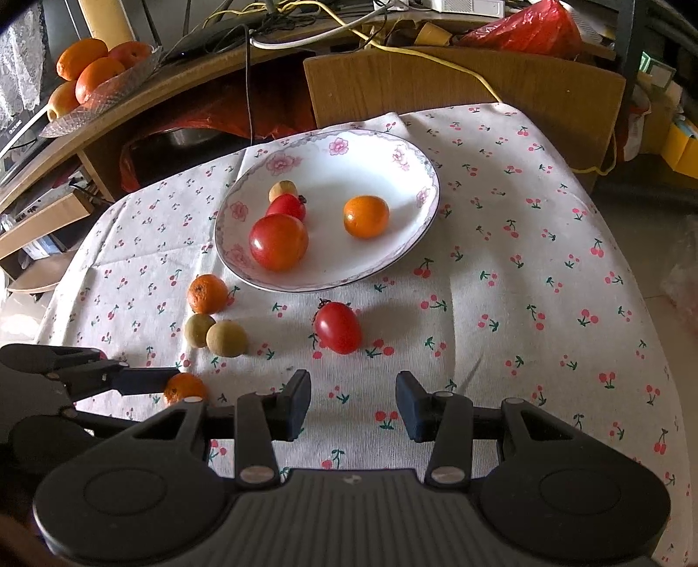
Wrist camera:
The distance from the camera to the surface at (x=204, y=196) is 12.8 inches.
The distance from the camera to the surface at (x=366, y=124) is 13.3 inches.
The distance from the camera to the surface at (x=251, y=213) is 10.6 inches.
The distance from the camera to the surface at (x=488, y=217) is 9.1 inches.
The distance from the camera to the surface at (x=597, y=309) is 7.1 inches.
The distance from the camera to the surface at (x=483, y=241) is 8.5 inches.
